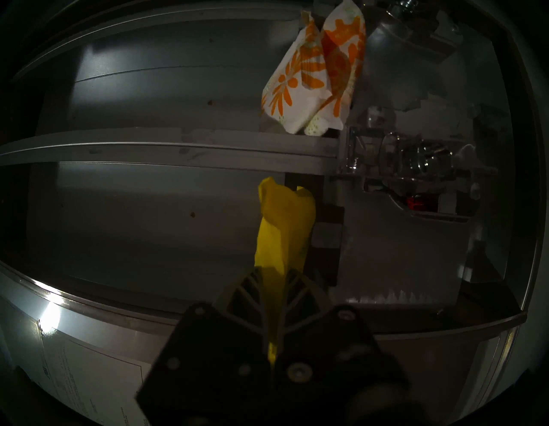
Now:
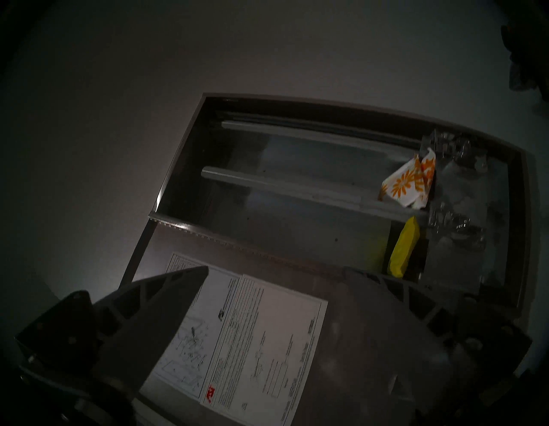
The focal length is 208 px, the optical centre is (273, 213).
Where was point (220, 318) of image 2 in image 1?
[47, 375]
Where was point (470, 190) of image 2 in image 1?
[435, 81]
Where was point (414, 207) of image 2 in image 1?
[312, 132]
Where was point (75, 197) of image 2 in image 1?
out of view
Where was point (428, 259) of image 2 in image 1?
[346, 252]
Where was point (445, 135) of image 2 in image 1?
out of view
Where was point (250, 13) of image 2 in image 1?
out of view
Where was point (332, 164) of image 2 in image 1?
[173, 74]
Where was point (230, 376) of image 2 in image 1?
out of view
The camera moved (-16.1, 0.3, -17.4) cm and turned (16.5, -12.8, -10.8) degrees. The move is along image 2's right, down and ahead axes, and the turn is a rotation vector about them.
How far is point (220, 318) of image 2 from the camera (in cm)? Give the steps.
Match in image 1: (47, 375)
Lens distortion: too large to triangulate
Depth ≈ 30.5 cm
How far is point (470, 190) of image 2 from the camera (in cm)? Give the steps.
Match in image 1: (435, 81)
Lens distortion: too large to triangulate
Depth ≈ 28.4 cm
